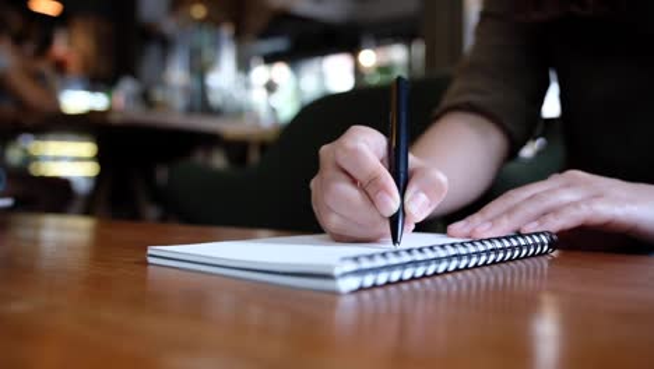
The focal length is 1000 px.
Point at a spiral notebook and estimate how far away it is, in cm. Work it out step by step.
Position in the image: (345, 257)
Endpoints: (153, 263), (552, 249)
Size in pixels = sqrt((552 - 153)**2 + (263 - 249)**2) = 399 px
Physical size ~ 24.5 cm
Depth = focal length * physical size / size in pixels = 1000 * 24.5 / 399 = 61.4 cm
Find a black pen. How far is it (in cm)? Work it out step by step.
Position in the image: (398, 151)
Endpoints: (396, 246), (400, 77)
Size in pixels = sqrt((400 - 396)**2 + (246 - 77)**2) = 169 px
Physical size ~ 11.5 cm
Depth = focal length * physical size / size in pixels = 1000 * 11.5 / 169 = 68.0 cm
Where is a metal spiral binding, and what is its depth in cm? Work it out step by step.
Position in the image: (447, 257)
Endpoints: (352, 271), (554, 241)
Size in pixels = sqrt((554 - 352)**2 + (271 - 241)**2) = 204 px
Physical size ~ 12.6 cm
Depth = focal length * physical size / size in pixels = 1000 * 12.6 / 204 = 61.8 cm
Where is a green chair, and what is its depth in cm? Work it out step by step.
Position in the image: (288, 162)
Endpoints: (179, 218), (447, 76)
Size in pixels = sqrt((447 - 179)**2 + (218 - 76)**2) = 303 px
Physical size ~ 43.7 cm
Depth = focal length * physical size / size in pixels = 1000 * 43.7 / 303 = 144.2 cm
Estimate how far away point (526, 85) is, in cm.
107.7
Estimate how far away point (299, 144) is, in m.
1.422
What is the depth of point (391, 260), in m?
0.576
